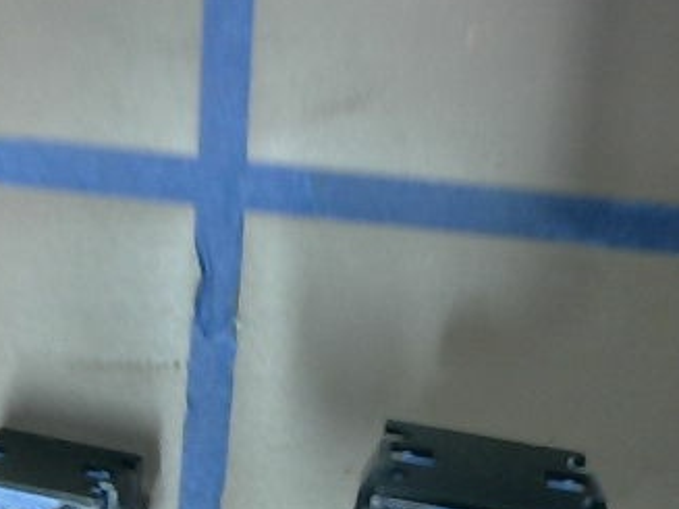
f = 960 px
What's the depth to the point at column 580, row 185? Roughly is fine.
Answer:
8 in
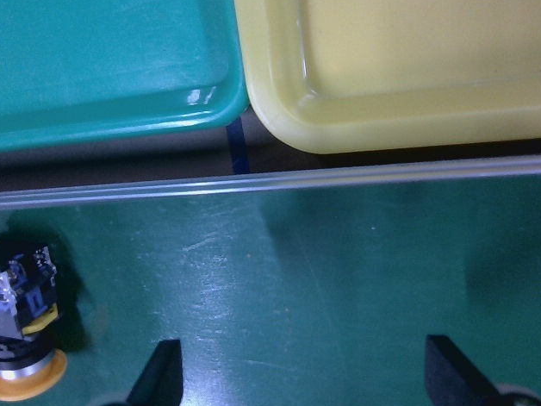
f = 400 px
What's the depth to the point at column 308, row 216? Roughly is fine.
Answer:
7 in
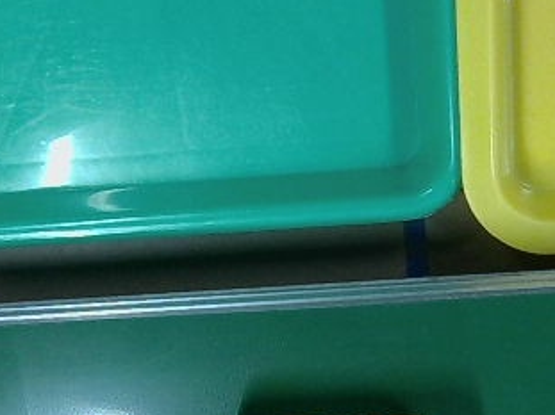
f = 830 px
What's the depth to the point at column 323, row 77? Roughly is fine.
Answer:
15 in
